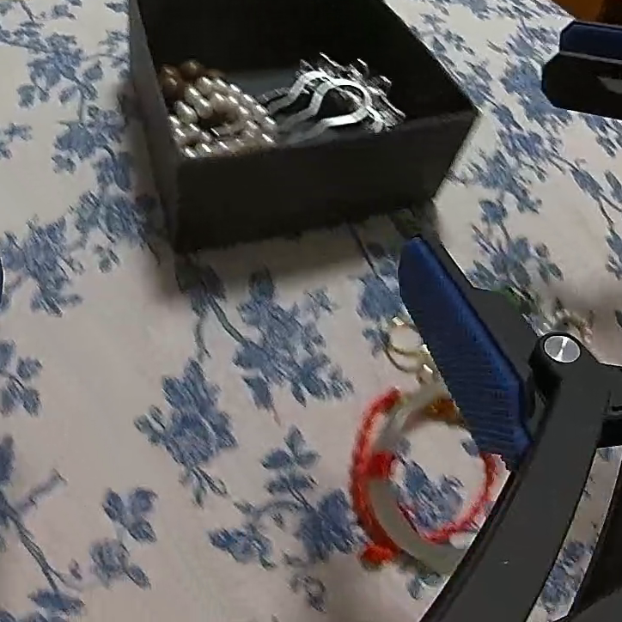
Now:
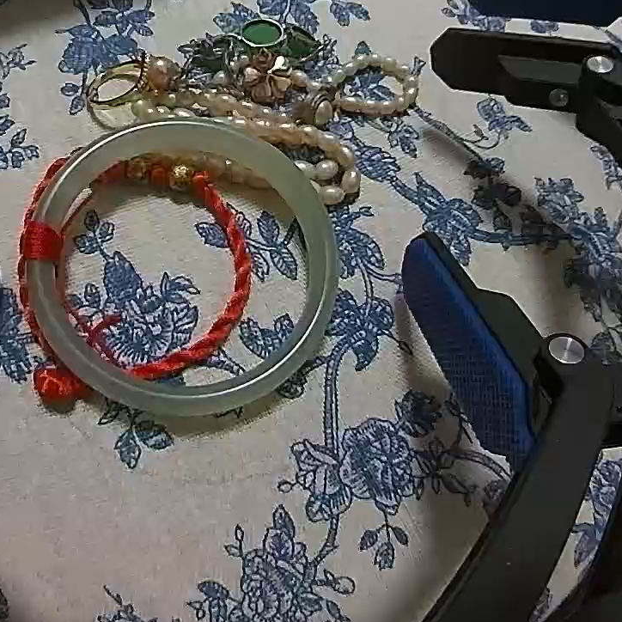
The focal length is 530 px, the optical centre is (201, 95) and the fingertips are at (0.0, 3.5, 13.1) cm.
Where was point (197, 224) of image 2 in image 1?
[462, 440]
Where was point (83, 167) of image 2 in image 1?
[406, 408]
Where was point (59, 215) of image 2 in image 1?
[388, 443]
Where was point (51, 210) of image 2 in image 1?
[383, 440]
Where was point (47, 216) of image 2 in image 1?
[381, 444]
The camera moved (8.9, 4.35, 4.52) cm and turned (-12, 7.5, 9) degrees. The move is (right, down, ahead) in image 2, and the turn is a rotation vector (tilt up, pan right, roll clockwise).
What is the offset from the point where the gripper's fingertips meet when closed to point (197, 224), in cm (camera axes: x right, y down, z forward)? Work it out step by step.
Same point in image 1: (462, 440)
Lens distortion: too large to triangulate
Estimated depth ≈ 13.0 cm
Right of the camera = (x − centre x) × depth / focal length = (197 − 201) × 13.0 / 530 = -0.1 cm
Down from the camera = (y − centre y) × depth / focal length = (224 − 95) × 13.0 / 530 = 3.2 cm
From the fingertips = (right, down, depth) − fingertips = (-0.1, 3.2, 13.0) − (0.0, 3.5, 13.1) = (-0.1, -0.3, -0.1) cm
Would closing now pinch that exact spot? yes
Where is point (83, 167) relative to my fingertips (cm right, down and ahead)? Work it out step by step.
Same point in image 1: (406, 408)
Lens distortion: too large to triangulate
Estimated depth ≈ 12.5 cm
Right of the camera = (x − centre x) × depth / focal length = (83 − 201) × 12.5 / 530 = -2.8 cm
Down from the camera = (y − centre y) × depth / focal length = (167 − 95) × 12.5 / 530 = 1.7 cm
From the fingertips = (right, down, depth) − fingertips = (-2.8, 1.7, 12.5) − (0.0, 3.5, 13.1) = (-2.8, -1.8, -0.6) cm
Would closing now pinch that exact spot? no
